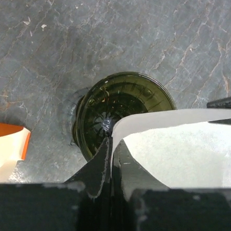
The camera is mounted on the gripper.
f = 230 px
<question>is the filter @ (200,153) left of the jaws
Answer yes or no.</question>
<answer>No</answer>
